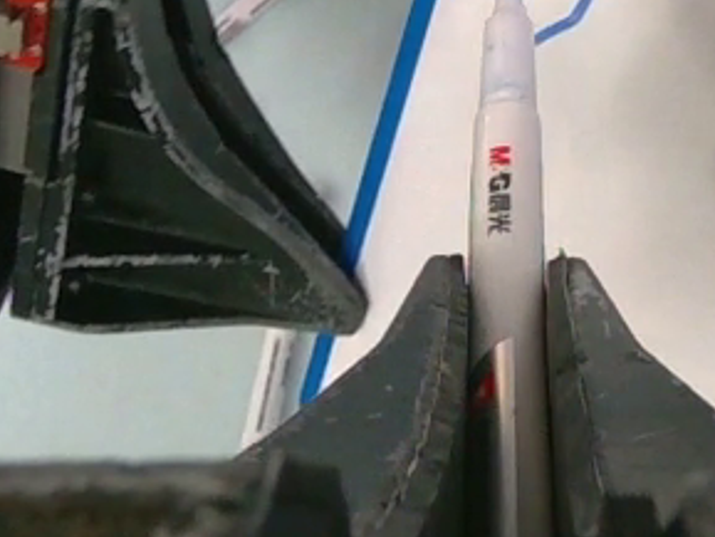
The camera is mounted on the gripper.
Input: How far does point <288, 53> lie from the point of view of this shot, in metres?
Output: 0.423 metres
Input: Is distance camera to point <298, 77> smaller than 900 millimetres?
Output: yes
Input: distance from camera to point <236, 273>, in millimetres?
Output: 281 millimetres
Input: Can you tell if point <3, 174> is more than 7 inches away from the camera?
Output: yes
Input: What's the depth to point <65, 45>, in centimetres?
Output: 22.0 centimetres
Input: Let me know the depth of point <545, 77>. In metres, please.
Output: 0.242 metres
